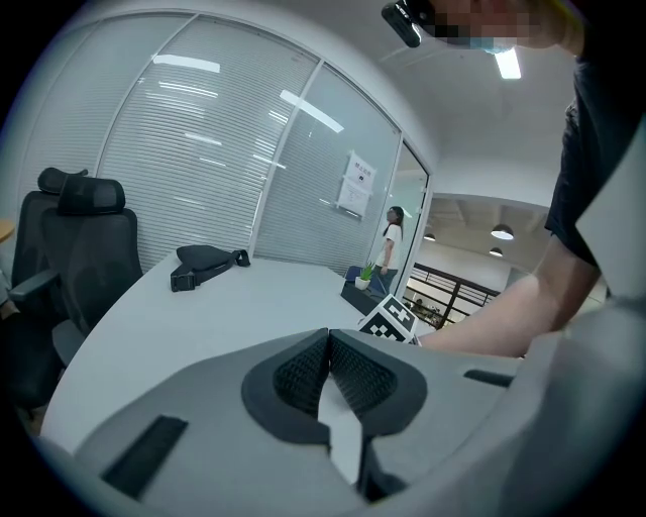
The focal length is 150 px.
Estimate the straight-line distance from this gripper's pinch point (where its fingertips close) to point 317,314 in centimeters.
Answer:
39.9

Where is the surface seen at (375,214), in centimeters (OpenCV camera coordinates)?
(49.1, -40.6, 139.1)

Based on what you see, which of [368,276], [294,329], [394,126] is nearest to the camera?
[294,329]

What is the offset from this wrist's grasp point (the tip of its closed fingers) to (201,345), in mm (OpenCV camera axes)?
(-244, 118, 110)

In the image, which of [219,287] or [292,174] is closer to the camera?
[219,287]

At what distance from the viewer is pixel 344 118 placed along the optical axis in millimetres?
940

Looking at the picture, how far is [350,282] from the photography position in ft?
2.249

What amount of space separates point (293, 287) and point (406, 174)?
6.006 ft

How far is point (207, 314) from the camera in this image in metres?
0.307

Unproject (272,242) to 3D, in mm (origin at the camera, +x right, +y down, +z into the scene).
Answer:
(-342, -91, 956)

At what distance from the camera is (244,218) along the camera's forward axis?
0.820m

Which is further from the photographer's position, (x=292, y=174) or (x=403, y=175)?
(x=403, y=175)

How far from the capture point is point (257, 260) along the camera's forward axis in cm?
87.5

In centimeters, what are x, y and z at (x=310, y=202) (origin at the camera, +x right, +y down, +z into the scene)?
(-9.9, -37.7, 101.6)

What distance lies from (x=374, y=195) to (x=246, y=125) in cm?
114.2

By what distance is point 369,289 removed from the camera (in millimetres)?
670

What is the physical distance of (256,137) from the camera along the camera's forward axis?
71.0cm

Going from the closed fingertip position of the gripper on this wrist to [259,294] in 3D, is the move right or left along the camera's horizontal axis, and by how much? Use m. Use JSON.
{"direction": "left", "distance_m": 0.233}

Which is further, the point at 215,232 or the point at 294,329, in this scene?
the point at 215,232

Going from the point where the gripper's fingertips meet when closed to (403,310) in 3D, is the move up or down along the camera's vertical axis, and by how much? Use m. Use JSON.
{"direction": "down", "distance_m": 0.031}

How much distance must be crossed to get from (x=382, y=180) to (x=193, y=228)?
1529 mm

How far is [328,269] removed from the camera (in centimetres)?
115.2

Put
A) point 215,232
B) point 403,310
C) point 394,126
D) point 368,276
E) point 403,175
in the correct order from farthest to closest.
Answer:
point 403,175 > point 394,126 > point 215,232 > point 368,276 > point 403,310

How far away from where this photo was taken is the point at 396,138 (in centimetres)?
127.7

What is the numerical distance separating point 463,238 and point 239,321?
539.2 centimetres

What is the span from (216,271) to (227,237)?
346mm

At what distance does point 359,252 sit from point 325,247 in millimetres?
395
